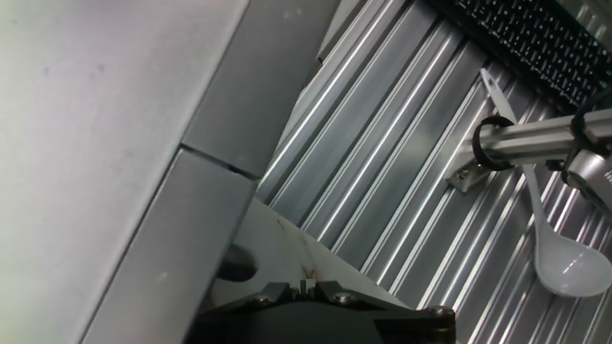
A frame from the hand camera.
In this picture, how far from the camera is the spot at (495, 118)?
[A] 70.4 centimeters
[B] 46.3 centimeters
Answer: B
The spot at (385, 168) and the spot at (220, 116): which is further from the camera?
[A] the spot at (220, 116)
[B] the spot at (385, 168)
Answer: B
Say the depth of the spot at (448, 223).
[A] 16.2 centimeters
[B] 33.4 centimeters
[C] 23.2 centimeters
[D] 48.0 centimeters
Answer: D
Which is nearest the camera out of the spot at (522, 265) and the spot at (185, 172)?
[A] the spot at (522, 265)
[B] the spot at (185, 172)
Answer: B
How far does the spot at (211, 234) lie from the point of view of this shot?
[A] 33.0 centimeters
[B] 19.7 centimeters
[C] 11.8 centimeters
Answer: C
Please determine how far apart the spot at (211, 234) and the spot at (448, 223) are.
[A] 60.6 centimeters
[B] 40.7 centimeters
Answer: B
